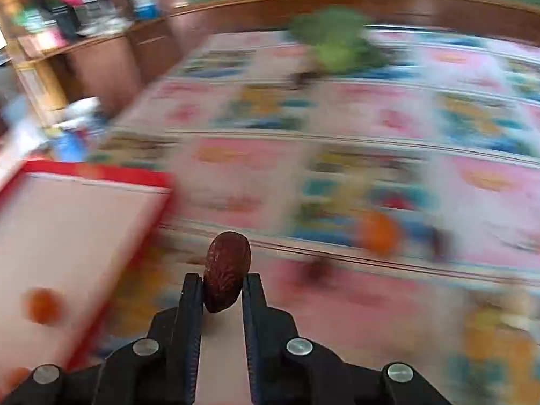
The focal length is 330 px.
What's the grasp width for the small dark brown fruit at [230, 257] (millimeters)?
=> 15
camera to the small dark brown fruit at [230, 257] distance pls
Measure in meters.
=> 0.125
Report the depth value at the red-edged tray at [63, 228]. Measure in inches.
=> 13.2
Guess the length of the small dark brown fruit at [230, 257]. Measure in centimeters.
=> 3.2
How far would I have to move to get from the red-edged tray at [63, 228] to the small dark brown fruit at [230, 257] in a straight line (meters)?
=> 0.276
